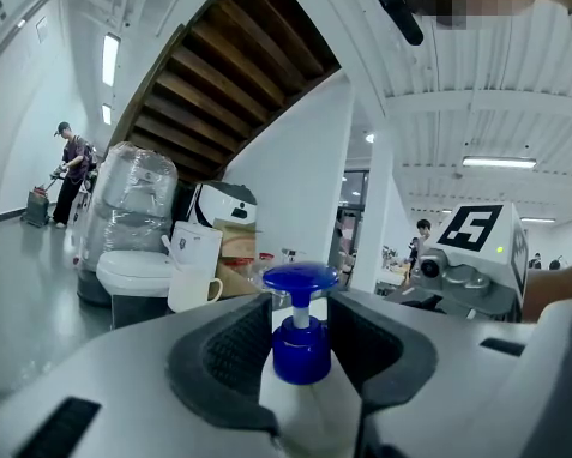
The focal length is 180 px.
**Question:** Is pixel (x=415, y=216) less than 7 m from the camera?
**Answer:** yes

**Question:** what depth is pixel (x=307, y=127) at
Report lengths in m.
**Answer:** Somewhere near 1.62 m.

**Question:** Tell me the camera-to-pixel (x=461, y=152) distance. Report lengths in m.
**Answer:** 2.03 m, roughly.

